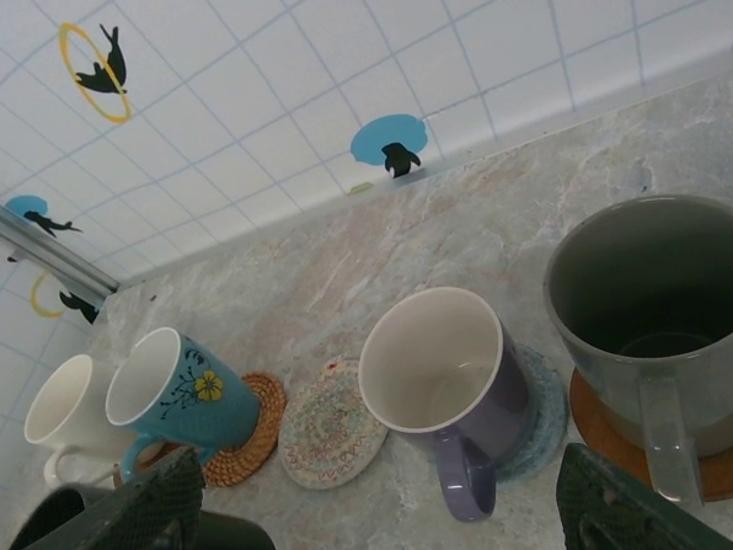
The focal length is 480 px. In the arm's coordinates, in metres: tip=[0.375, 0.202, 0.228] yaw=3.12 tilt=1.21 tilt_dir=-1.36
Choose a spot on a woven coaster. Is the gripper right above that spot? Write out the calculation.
Woven coaster: pixel (332, 426)
Where the gripper would land: below the picture
Offset right in the picture ~ -0.165 m
Offset up in the picture ~ 0.128 m
Picture right, in the arm's axes = (cos(yaw), sin(yaw)) = (cos(3.12), sin(3.12)) = (-1.000, 0.022)
Picture up, in the arm's axes = (-sin(yaw), cos(yaw)) = (-0.022, -1.000)
Move = offset right * picture right + offset up * picture up = -0.165 * (-1.000, 0.022) + 0.128 * (-0.022, -1.000) = (0.162, -0.132) m
Target = tip + move = (0.375, 0.202) + (0.162, -0.132) = (0.537, 0.070) m
Distance to move = sqrt(0.162**2 + (-0.132)**2) = 0.209 m
Lined up (within 0.02 m)? 0.209 >= 0.02, so no
